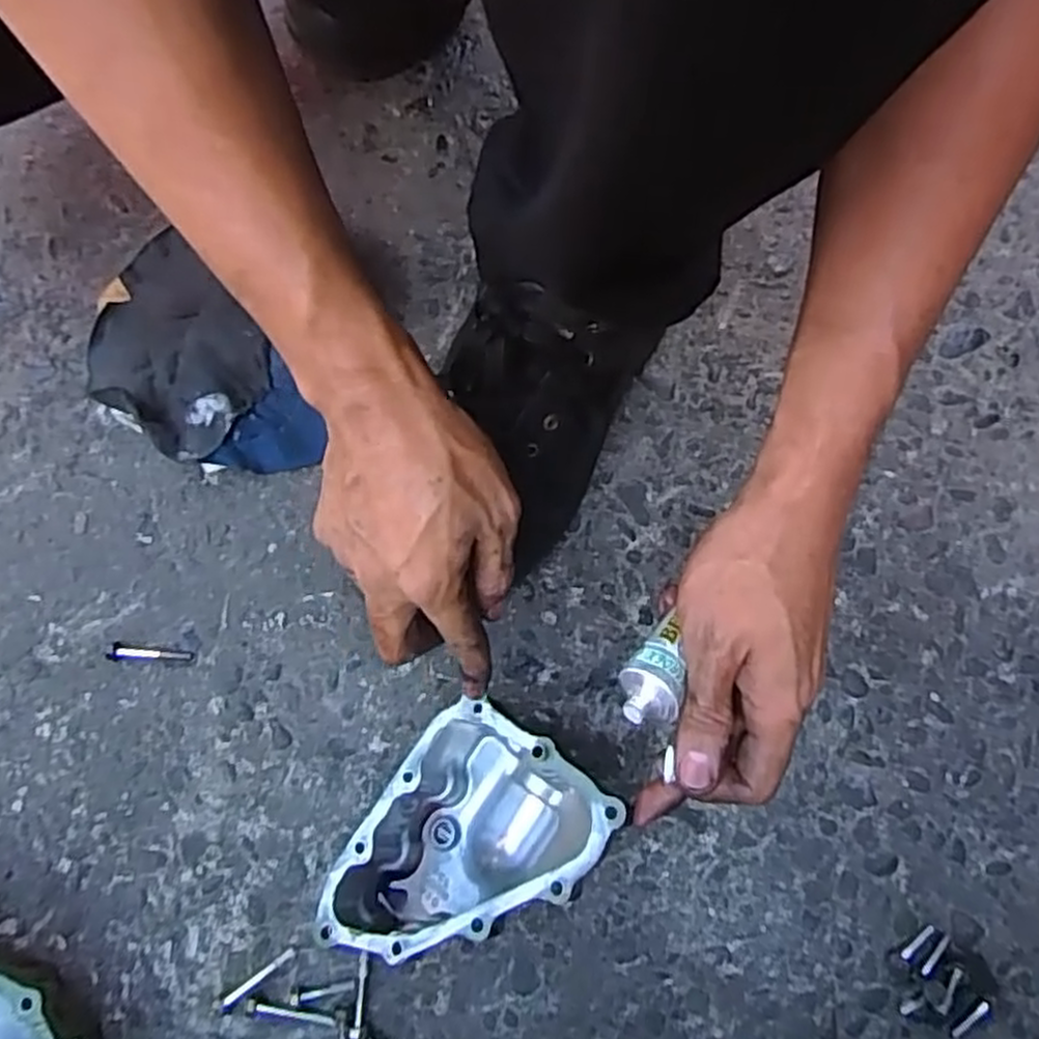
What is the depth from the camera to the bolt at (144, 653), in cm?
49.0
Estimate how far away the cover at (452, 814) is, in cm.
43.3
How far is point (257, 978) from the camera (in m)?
0.449
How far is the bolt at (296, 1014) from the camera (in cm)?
44.7
